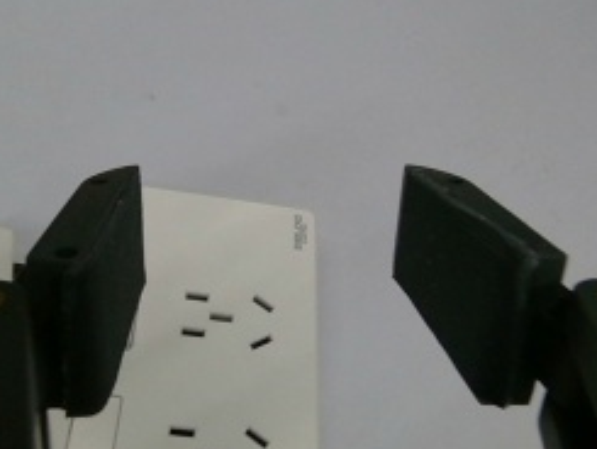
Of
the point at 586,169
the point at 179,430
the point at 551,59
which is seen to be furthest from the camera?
the point at 551,59

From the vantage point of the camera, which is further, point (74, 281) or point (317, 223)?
point (317, 223)

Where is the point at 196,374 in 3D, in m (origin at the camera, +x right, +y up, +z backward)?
(-0.034, -0.049, -0.172)

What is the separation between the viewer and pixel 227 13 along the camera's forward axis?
0.292 metres

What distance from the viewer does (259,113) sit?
0.263 meters

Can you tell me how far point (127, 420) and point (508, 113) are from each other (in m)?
0.254

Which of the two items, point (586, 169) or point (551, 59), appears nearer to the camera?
point (586, 169)

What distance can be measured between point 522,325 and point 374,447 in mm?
137

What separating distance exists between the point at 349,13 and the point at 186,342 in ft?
0.749

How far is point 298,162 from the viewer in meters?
0.254

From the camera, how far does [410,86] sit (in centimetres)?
29.8

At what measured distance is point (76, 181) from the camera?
220 mm

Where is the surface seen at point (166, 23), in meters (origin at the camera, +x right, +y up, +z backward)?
(-0.072, 0.110, -0.278)

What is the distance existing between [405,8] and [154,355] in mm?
264

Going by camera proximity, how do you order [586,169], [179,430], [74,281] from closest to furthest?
[74,281]
[179,430]
[586,169]

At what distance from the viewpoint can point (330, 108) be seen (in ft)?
0.906

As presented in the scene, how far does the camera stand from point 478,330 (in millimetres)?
89

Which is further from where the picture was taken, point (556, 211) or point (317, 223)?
point (556, 211)

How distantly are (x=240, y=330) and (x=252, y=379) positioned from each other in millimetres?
17

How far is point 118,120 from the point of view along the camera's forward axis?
0.240m

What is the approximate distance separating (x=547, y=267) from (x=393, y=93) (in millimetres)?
226

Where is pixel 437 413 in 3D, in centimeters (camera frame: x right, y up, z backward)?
(5.3, -7.3, -21.4)

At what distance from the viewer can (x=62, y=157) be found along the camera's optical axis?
223 mm
